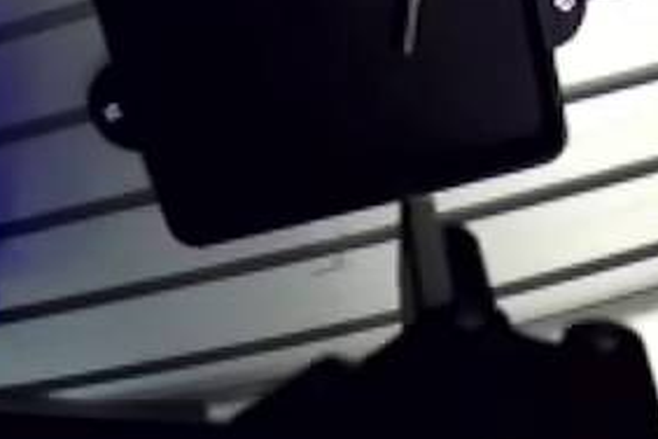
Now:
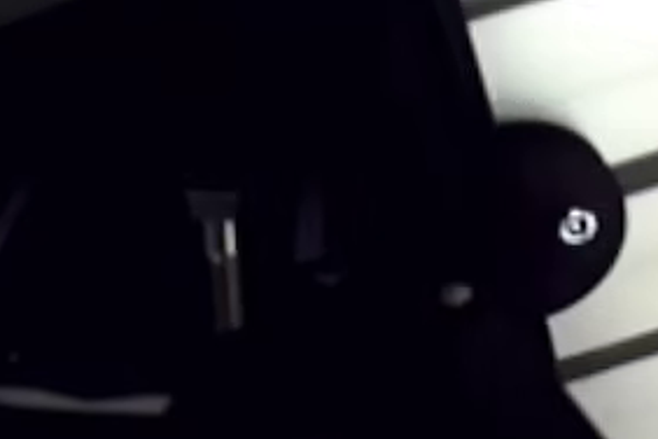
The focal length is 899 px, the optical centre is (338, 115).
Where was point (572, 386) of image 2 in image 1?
[562, 107]
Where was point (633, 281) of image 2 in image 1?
[590, 45]
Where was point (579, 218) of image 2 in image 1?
out of view
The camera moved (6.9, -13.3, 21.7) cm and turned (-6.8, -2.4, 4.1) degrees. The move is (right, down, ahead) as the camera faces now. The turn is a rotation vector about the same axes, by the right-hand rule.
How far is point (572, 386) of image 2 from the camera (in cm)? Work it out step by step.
Same point in image 1: (562, 107)
Lens distortion: too large to triangulate
Estimated depth ≈ 21.3 cm
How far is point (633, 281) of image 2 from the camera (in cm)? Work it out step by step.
Same point in image 1: (590, 45)
Lens distortion: too large to triangulate
Estimated depth ≈ 19.8 cm
